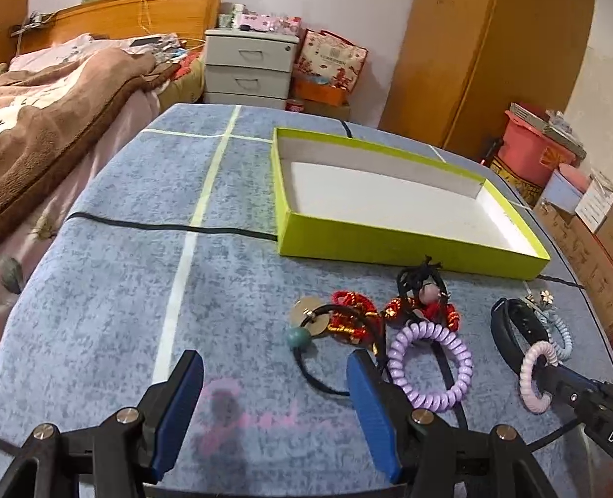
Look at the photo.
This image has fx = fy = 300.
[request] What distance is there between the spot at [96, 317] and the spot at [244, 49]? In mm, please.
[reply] 1308 mm
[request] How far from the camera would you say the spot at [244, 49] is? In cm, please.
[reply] 107.5 cm
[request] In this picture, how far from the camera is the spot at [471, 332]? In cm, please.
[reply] 18.5 cm
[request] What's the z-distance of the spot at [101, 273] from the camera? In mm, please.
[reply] 148 mm
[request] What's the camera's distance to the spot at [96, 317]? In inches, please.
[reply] 5.1 in
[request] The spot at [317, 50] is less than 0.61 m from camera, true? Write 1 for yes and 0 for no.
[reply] 0
